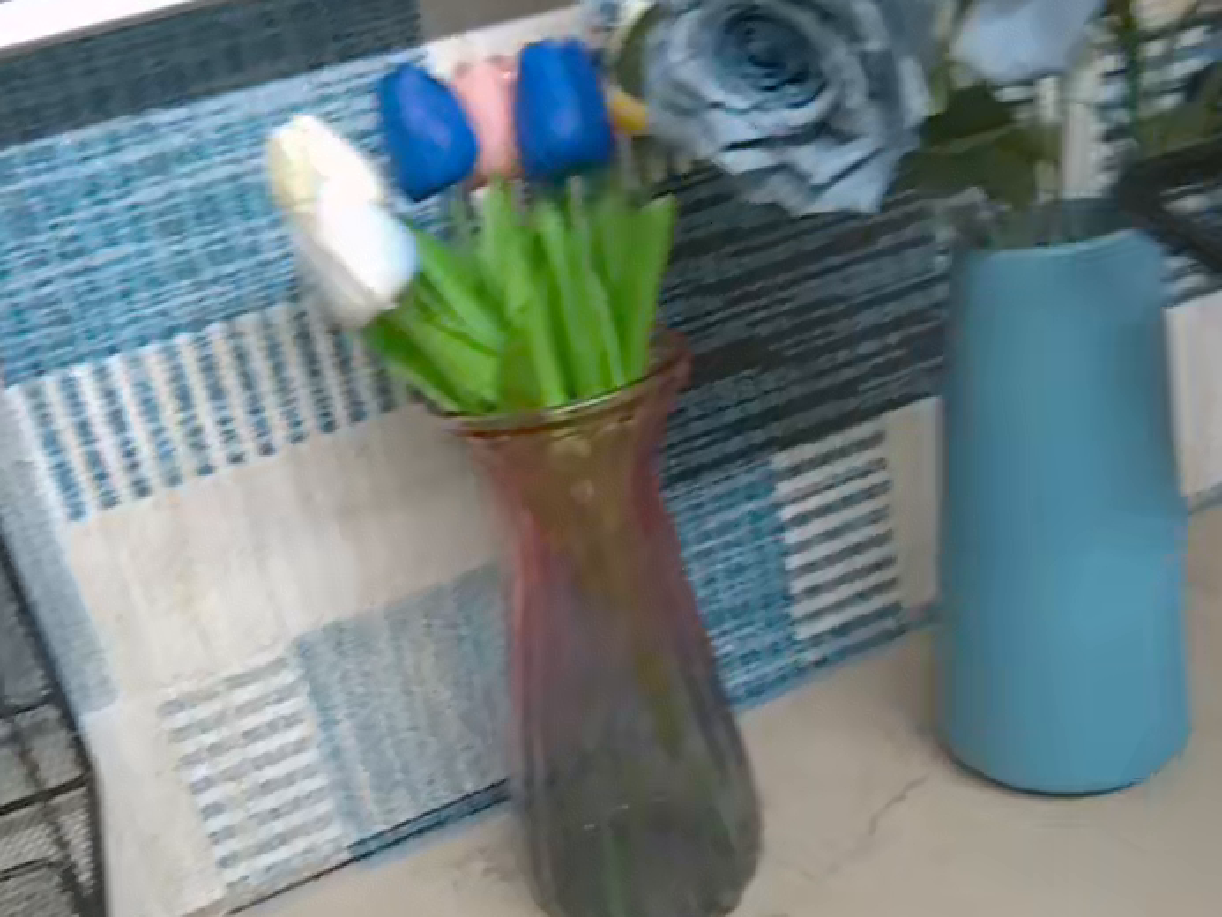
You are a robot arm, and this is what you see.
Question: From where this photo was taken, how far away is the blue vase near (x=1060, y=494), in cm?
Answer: The blue vase near (x=1060, y=494) appears at a camera distance of 45.2 centimetres.

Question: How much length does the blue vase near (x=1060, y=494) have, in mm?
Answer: The span of the blue vase near (x=1060, y=494) along its longest direction is 219 millimetres.

